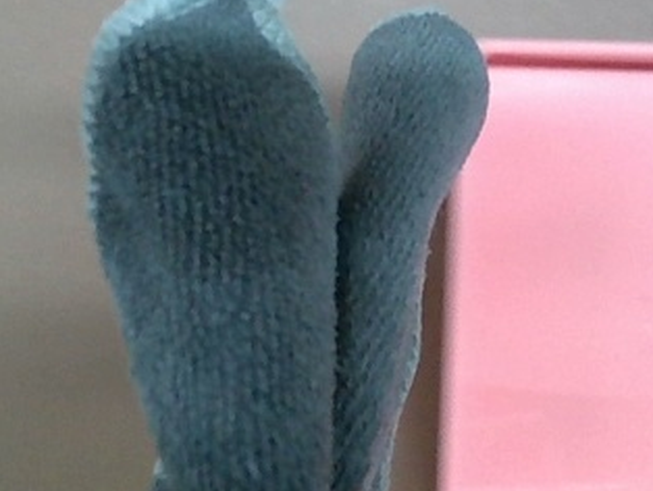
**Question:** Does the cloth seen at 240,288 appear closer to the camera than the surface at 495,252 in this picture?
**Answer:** yes

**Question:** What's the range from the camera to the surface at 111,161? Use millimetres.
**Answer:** 109 mm

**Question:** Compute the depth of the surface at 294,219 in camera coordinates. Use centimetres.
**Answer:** 11.2 cm

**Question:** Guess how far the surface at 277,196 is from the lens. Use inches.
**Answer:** 4.4 in

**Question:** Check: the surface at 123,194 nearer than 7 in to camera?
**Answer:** yes

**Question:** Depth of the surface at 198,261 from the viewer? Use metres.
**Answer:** 0.108 m

